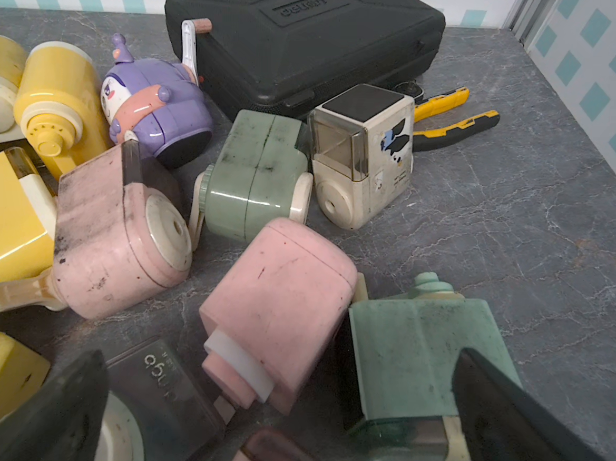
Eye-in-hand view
approach-axis distance from the jaw tips to the sage green sharpener @ <413, 351>:
2.2 in
fingertip distance (the pink sharpener @ <276, 296>):
2.5 in
side shift to align with the sage green sharpener @ <413, 351>:
2.4 in to the right
